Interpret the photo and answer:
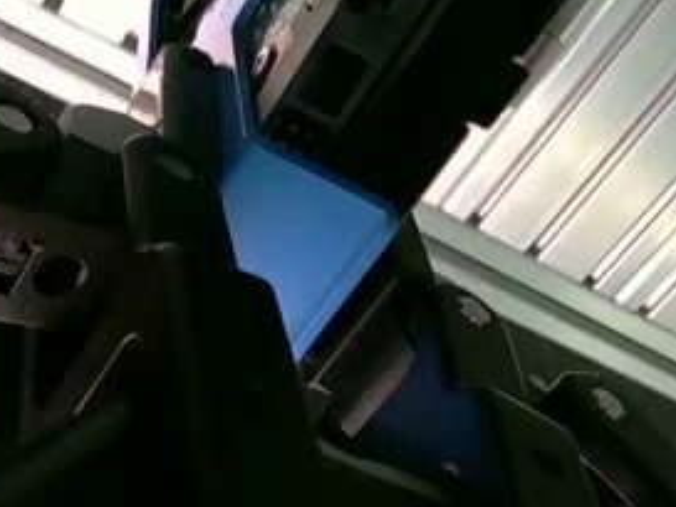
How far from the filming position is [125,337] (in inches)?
3.78

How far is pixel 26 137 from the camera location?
10.5 cm

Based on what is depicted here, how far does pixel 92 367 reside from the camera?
100 mm

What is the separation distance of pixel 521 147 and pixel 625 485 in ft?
1.289

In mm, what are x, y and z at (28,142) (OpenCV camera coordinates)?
(-34, -12, 105)

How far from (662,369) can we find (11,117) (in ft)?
1.778

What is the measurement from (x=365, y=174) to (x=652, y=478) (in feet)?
0.173

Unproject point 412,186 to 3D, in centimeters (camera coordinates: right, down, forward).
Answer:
(1.0, -0.9, 13.9)

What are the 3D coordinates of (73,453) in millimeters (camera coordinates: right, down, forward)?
(-21, 16, 78)

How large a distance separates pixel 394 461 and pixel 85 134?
55 mm

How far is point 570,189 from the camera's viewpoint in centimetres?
52.0

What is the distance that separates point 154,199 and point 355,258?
0.038 m

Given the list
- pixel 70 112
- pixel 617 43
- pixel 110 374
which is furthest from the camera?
pixel 617 43

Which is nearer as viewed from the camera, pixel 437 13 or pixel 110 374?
pixel 110 374

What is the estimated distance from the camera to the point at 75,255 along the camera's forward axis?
0.353ft

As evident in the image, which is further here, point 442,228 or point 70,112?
point 442,228

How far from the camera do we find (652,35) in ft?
1.575

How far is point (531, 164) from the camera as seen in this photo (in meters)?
0.509

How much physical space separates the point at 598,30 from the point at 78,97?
24.6cm

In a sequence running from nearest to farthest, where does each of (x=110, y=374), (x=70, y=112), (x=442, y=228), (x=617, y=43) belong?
1. (x=110, y=374)
2. (x=70, y=112)
3. (x=617, y=43)
4. (x=442, y=228)

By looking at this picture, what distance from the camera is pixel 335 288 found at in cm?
13.9

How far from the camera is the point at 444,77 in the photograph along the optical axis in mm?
133

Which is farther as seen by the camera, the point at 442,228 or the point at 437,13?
the point at 442,228
